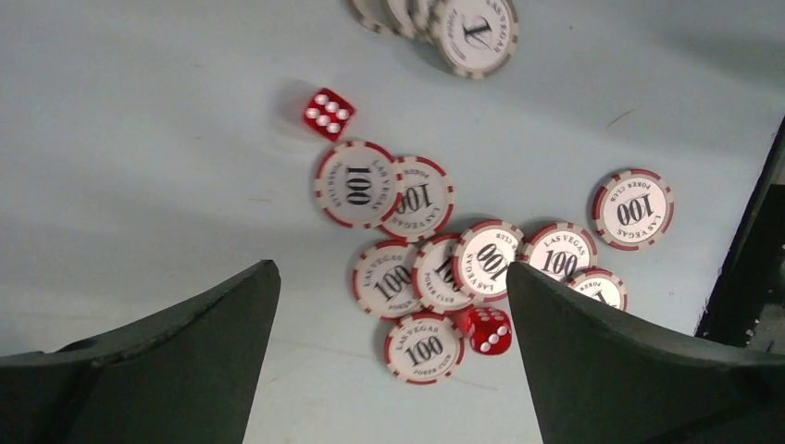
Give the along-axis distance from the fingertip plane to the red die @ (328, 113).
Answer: About 5.6 cm.
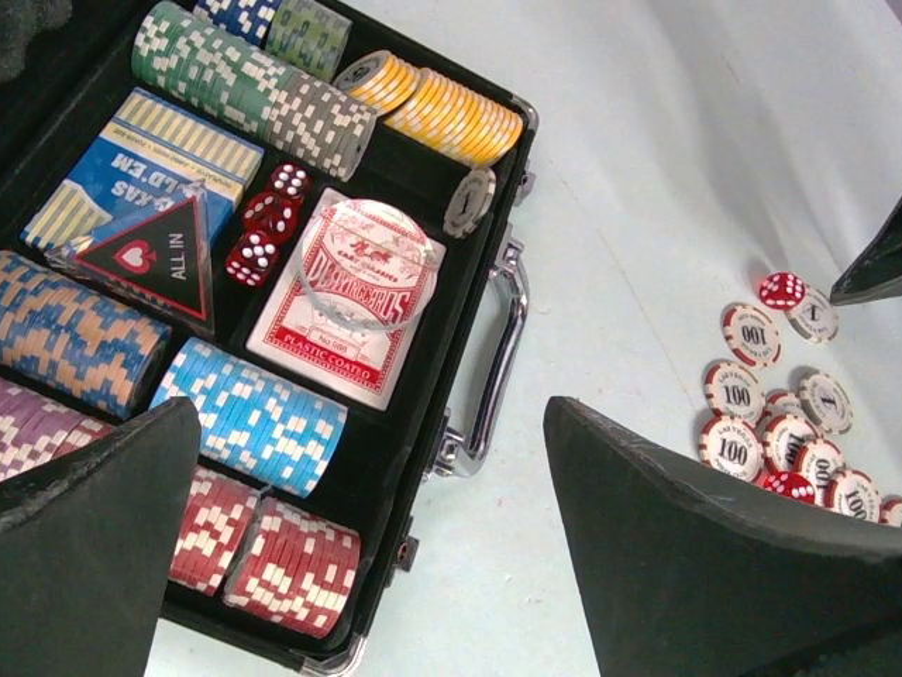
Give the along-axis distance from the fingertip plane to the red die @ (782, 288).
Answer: About 17.6 cm.
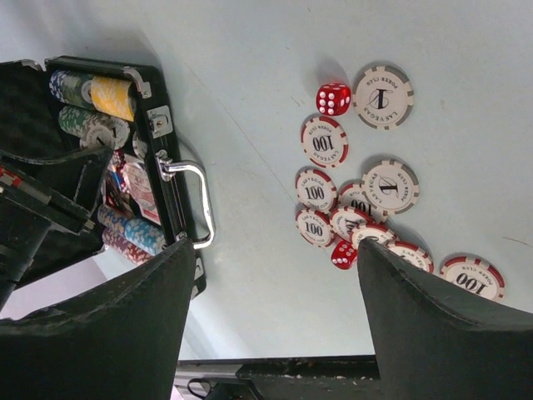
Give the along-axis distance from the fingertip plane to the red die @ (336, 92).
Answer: About 11.7 cm.
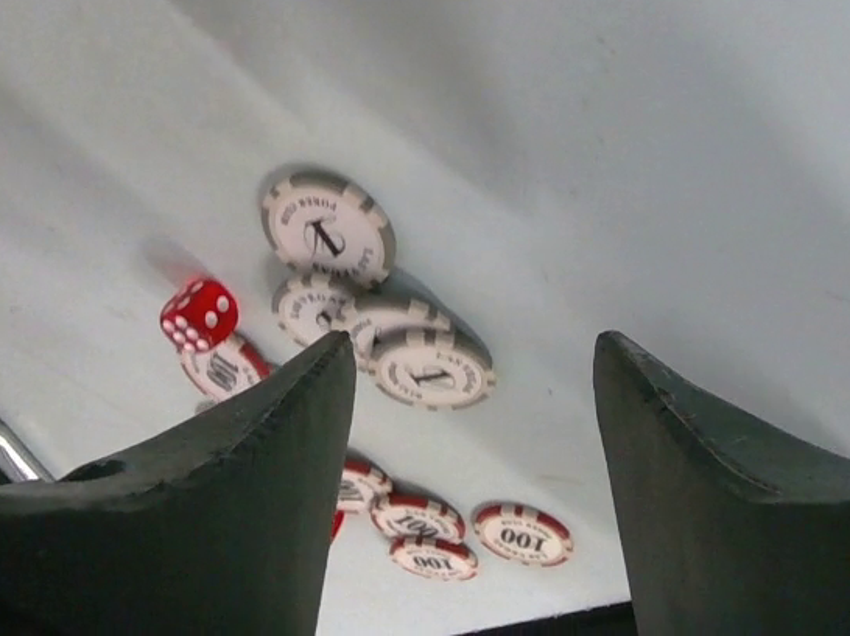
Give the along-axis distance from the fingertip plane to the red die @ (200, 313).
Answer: About 4.1 cm.
